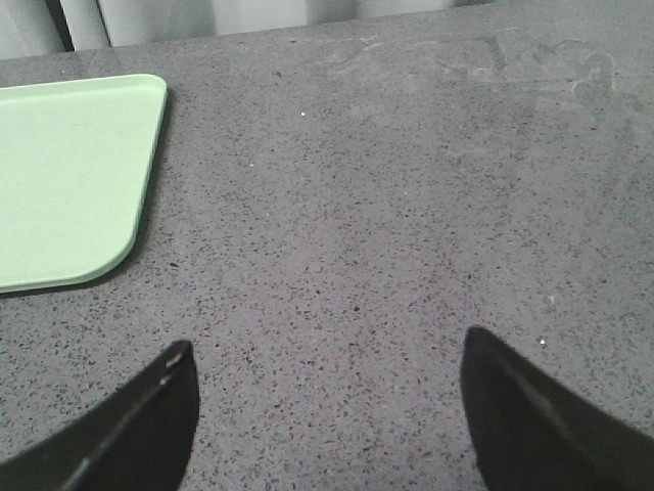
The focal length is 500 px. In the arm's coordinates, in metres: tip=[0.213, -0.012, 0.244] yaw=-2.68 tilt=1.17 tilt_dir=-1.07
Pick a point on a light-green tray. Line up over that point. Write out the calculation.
Light-green tray: pixel (60, 175)
Going straight down, the gripper lands: below the image
Gap right in the image ~ -0.228 m
Gap up in the image ~ 0.263 m
Image right, in the arm's axes = (cos(yaw), sin(yaw)) = (cos(-2.68), sin(-2.68)) = (-0.895, -0.445)
Image up, in the arm's axes = (-sin(yaw), cos(yaw)) = (0.445, -0.895)
Move = gap right * image right + gap up * image up = -0.228 * (-0.895, -0.445) + 0.263 * (0.445, -0.895) = (0.321, -0.134) m
Target = tip + move = (0.213, -0.012) + (0.321, -0.134) = (0.534, -0.146) m
Distance to move = sqrt(0.321**2 + (-0.134)**2) = 0.348 m
Lined up to begin with (within 0.02 m)? 0.348 >= 0.02, so no
